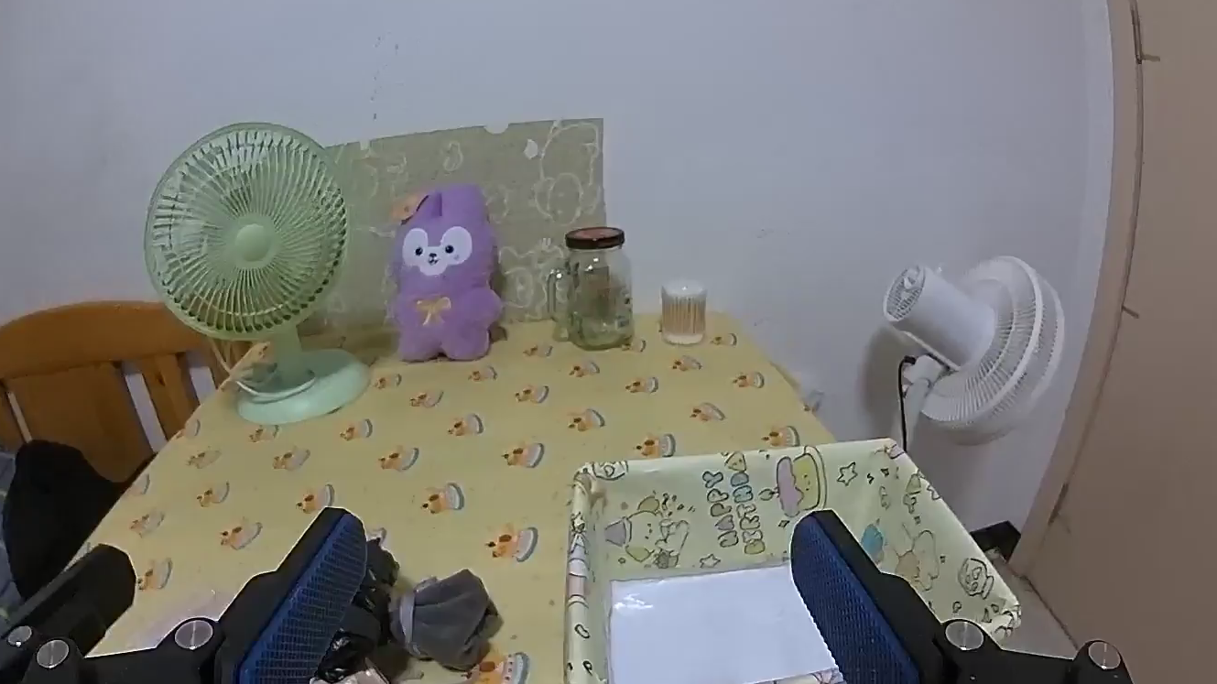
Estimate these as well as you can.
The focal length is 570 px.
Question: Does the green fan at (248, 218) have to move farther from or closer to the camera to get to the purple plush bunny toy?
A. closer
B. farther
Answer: B

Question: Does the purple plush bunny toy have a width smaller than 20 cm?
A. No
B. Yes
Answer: B

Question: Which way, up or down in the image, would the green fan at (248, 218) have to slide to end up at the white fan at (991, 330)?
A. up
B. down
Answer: B

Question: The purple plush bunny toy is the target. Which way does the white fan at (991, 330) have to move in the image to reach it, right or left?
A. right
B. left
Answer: B

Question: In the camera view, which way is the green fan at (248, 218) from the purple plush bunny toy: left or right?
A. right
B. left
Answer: B

